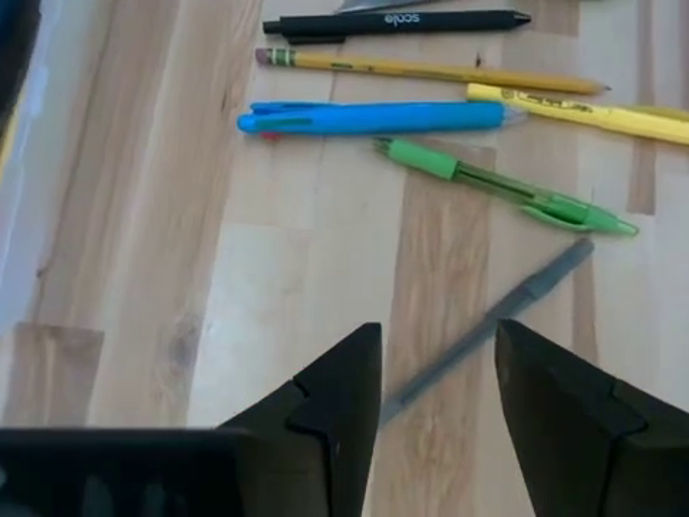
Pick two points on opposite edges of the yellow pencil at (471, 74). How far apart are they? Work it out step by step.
Real span ≈ 19.1 cm
Edges: (255, 54), (607, 88)
Span in the image = √((607 - 255)² + (88 - 54)²) = 354 px
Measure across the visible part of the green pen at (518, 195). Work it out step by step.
Real span ≈ 13.9 cm
Edges: (374, 144), (628, 235)
Span in the image = √((628 - 374)² + (235 - 144)²) = 270 px
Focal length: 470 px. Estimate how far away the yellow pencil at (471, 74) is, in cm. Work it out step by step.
Depth = focal length × real span / span in the image = 470 × 19.1 / 354 = 25.4 cm
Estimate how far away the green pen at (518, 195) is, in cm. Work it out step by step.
Depth = focal length × real span / span in the image = 470 × 13.9 / 270 = 24.2 cm
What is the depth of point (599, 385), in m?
0.07
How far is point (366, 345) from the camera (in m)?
0.09
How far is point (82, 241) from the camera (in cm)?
22.2
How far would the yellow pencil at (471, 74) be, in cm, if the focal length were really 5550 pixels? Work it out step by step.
Depth = focal length × real span / span in the image = 5550 × 19.1 / 354 = 299.4 cm
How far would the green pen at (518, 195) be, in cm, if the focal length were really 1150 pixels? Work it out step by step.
Depth = focal length × real span / span in the image = 1150 × 13.9 / 270 = 59.2 cm
